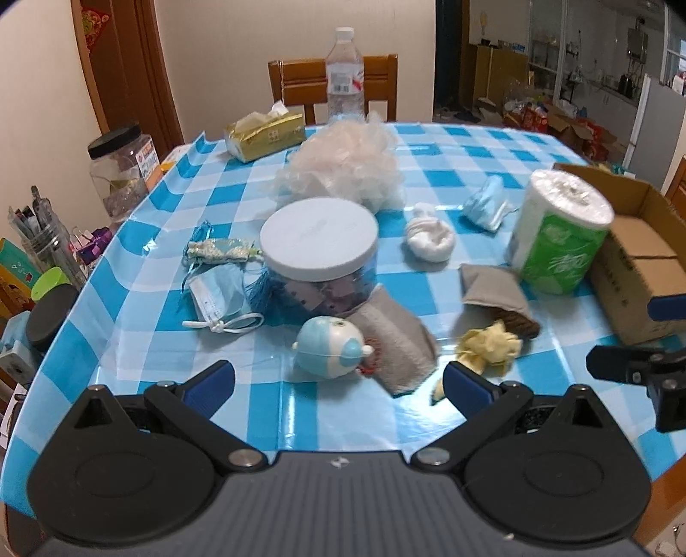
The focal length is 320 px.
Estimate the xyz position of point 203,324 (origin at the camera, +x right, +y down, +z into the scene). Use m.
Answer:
(-0.119, 0.031, 0.262)

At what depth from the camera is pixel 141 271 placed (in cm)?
34.4

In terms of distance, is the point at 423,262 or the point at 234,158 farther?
the point at 234,158

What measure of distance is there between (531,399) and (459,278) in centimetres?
24.4

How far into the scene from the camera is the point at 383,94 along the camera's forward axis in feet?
2.80

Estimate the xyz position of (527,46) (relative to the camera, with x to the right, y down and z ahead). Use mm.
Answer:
(2345, -3012, 2580)

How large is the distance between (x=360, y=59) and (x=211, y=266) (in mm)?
431

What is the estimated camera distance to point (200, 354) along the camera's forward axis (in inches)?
10.42

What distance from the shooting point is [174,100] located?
5.653 feet

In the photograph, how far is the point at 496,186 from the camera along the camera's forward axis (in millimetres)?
366

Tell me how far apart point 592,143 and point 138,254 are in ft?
12.70

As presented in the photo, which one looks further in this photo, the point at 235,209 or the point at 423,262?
the point at 235,209

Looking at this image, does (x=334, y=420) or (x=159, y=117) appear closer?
(x=334, y=420)

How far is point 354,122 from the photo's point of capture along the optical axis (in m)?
0.35

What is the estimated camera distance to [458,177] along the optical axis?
463 mm

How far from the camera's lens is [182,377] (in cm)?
24.9

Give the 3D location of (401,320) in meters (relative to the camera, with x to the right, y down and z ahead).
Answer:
(0.052, 0.026, 0.263)

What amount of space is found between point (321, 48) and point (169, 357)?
2.08 meters

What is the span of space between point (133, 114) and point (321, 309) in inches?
88.08

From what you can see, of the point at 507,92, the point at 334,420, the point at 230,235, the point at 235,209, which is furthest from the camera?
the point at 507,92

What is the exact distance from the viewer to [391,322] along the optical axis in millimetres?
258

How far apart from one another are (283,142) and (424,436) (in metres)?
0.53

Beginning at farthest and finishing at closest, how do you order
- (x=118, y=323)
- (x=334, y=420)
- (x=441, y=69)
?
(x=441, y=69)
(x=118, y=323)
(x=334, y=420)
